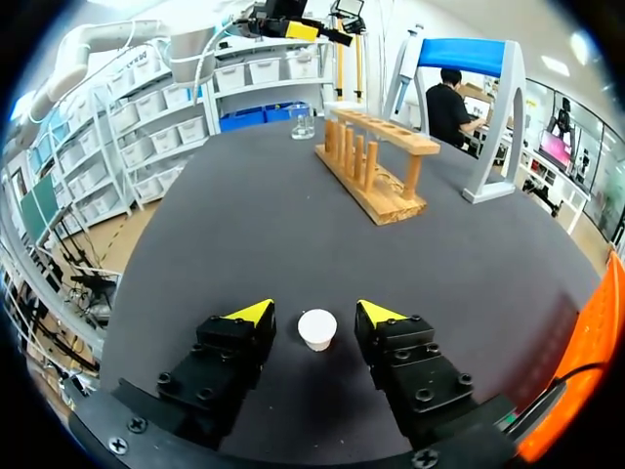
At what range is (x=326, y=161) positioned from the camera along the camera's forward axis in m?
0.333

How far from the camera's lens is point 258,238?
0.673ft

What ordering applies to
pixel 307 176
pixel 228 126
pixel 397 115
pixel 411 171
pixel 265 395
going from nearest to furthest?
pixel 265 395 → pixel 411 171 → pixel 307 176 → pixel 228 126 → pixel 397 115

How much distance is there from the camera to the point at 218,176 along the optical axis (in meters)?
0.339

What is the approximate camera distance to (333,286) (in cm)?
15.7

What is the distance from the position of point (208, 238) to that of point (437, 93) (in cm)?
193.0

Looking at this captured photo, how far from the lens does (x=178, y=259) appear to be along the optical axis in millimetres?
185

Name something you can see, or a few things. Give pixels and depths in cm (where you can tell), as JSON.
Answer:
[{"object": "beaker", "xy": [304, 121]}, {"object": "small white stopper", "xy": [317, 329], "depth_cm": 10.6}]

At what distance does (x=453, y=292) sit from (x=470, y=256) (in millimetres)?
55

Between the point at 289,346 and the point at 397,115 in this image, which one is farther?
the point at 397,115

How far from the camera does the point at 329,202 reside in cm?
24.7

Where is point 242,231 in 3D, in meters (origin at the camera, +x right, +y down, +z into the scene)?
(-0.081, 0.003, 0.216)

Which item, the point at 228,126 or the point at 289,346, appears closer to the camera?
the point at 289,346

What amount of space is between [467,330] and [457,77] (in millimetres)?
1970

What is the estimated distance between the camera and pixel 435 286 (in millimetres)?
146

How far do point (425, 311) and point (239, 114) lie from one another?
7.724 feet

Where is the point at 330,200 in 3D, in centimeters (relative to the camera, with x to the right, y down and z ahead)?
(1.7, -3.4, 25.2)

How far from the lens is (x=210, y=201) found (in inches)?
10.68
